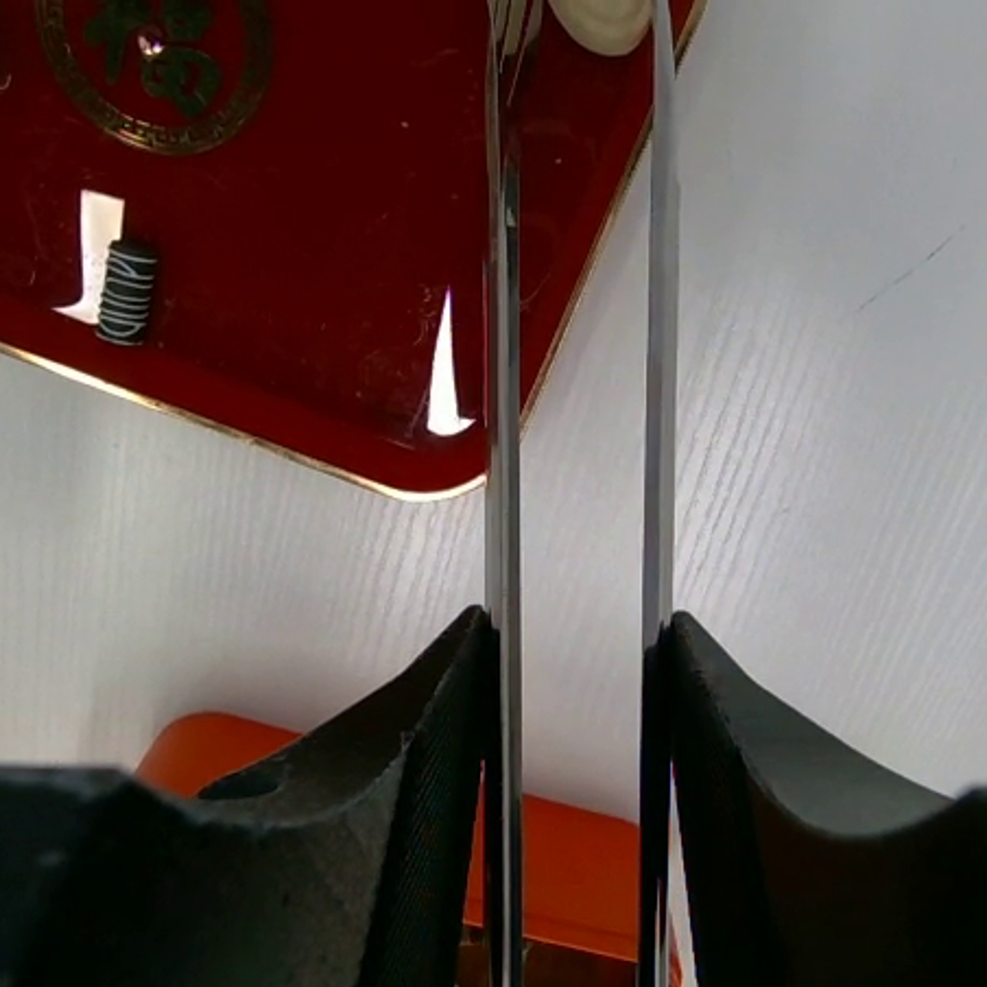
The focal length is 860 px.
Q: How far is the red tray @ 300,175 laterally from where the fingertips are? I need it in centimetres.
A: Close to 7.4 cm to the left.
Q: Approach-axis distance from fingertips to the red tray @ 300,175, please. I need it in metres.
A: 0.128 m more.
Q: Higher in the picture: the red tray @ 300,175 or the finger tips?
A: The red tray @ 300,175 is higher in the picture.
